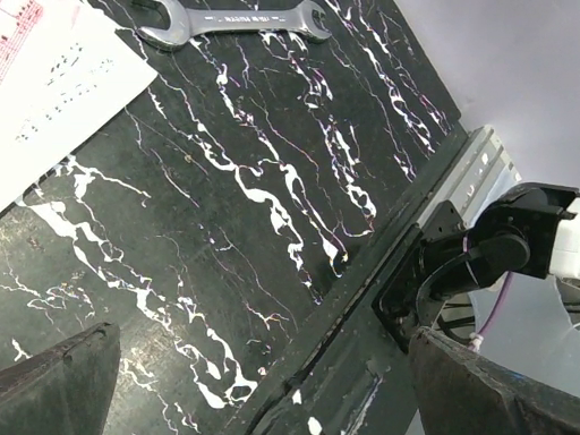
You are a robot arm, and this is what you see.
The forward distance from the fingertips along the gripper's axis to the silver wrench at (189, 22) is 0.332 metres.
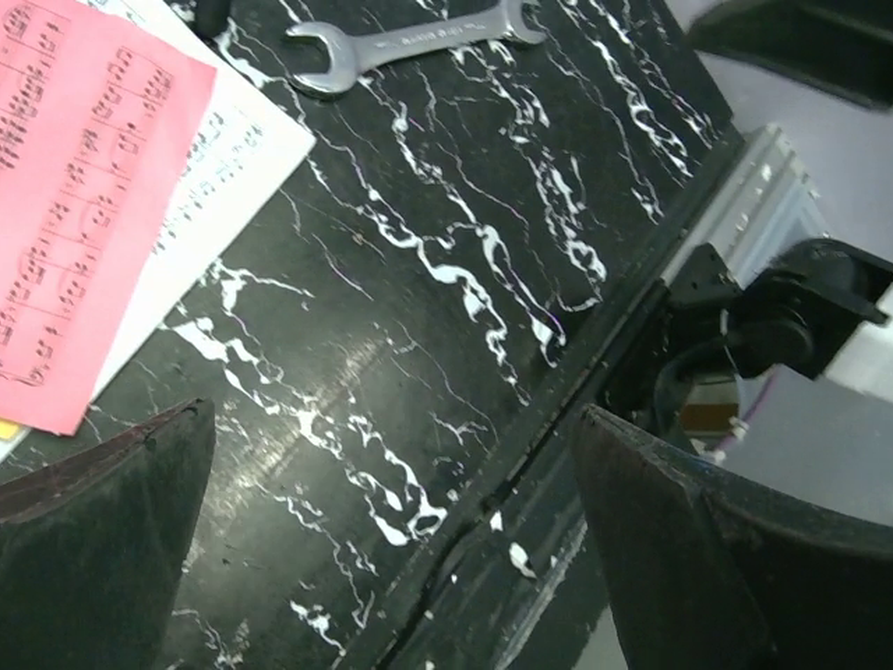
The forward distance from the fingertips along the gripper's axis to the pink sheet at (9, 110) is 0.189 metres.
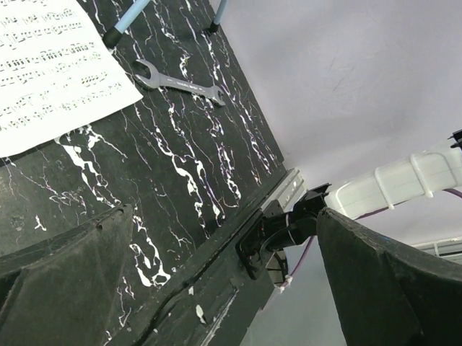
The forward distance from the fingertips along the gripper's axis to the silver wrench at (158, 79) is 0.339 metres.
